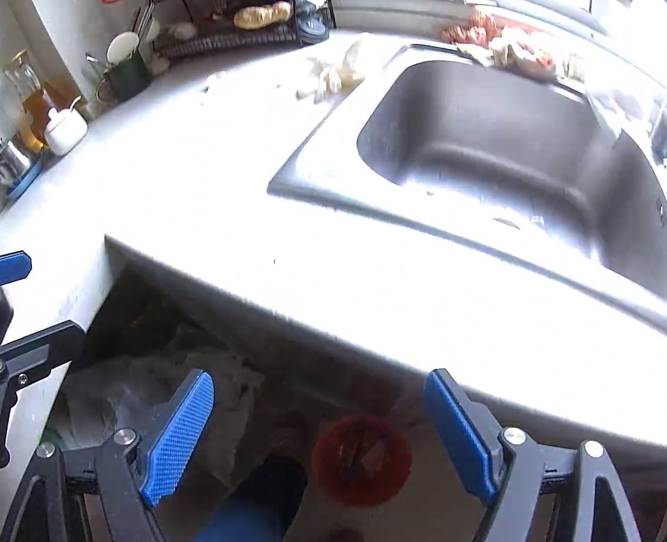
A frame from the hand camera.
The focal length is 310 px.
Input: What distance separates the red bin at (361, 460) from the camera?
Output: About 65.2 cm
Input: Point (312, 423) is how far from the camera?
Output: About 78.4 cm
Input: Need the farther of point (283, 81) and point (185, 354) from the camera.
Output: Point (185, 354)
